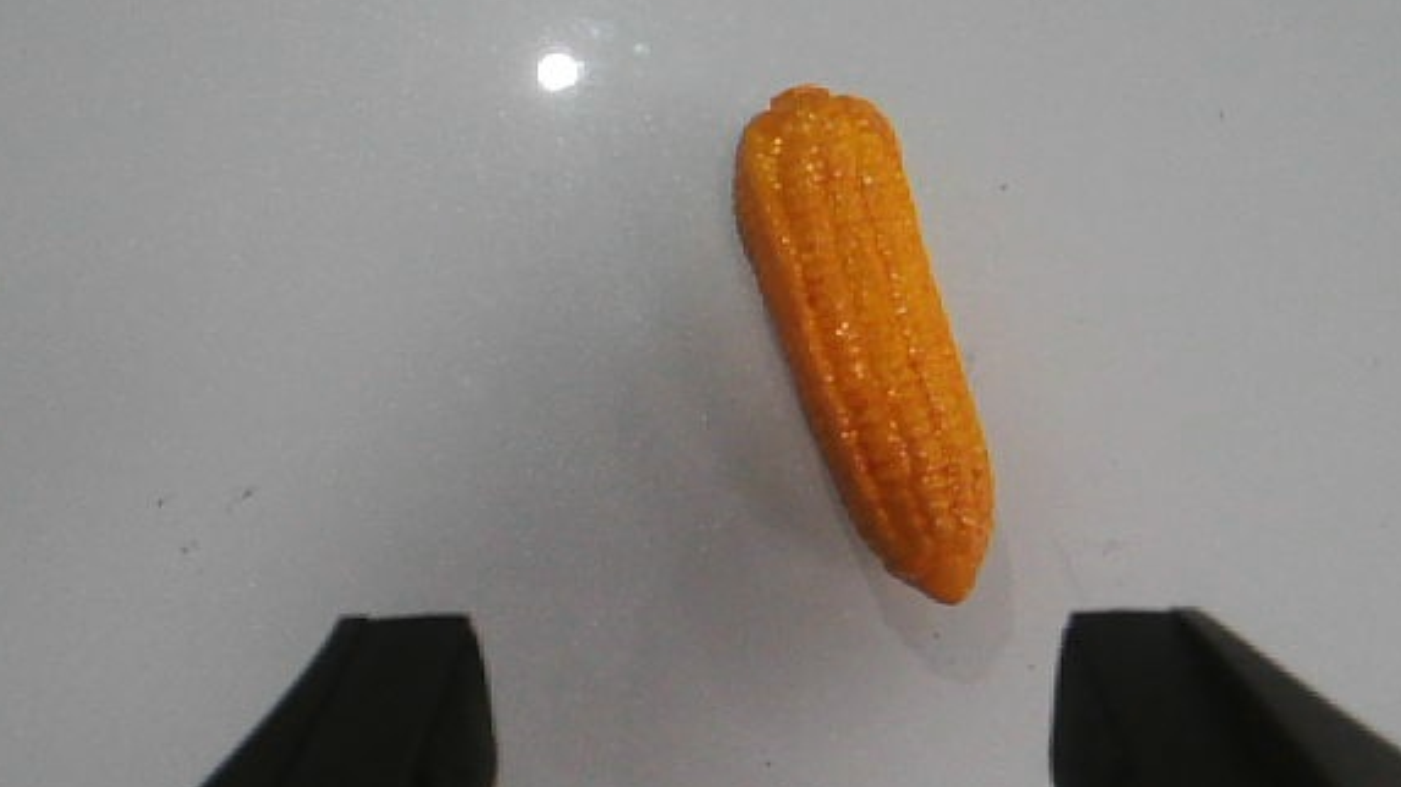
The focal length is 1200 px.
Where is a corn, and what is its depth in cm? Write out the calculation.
Location: (866, 338)
Endpoints: (790, 89), (942, 602)
Size in the image = √((942 − 790)² + (602 − 89)²) = 535 px
True size ≈ 13.7 cm
Distance from the camera = focal length × true size ÷ size in the image = 1200 × 13.7 ÷ 535 = 30.7 cm
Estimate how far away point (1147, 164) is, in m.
0.35
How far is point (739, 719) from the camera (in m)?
0.31
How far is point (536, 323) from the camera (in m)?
0.34
